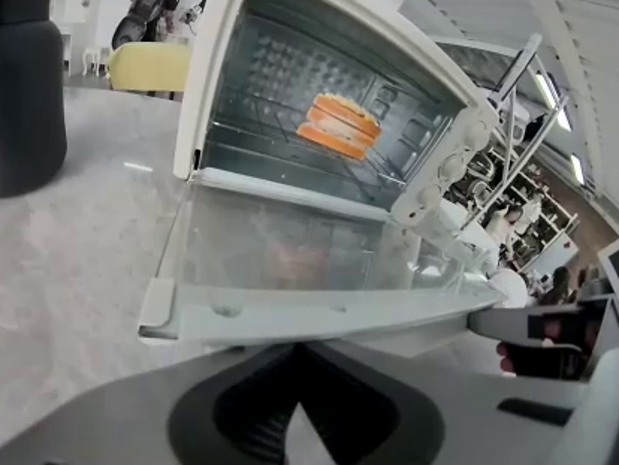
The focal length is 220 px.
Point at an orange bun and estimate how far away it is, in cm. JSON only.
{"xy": [337, 126], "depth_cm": 29.3}
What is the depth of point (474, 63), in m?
1.182
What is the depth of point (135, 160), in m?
0.264
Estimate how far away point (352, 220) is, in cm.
36.9
